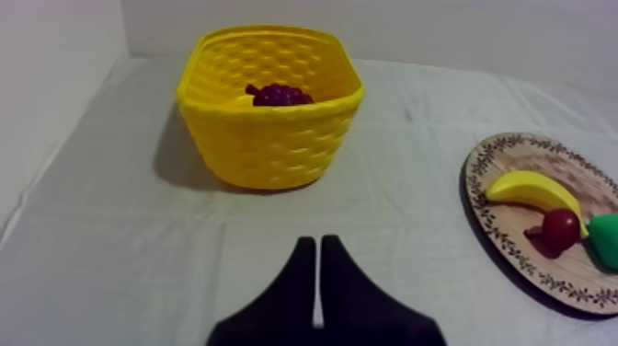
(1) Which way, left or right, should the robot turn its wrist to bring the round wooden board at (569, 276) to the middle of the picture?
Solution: right
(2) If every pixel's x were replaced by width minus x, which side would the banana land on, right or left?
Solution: left
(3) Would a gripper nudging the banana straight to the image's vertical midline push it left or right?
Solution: left
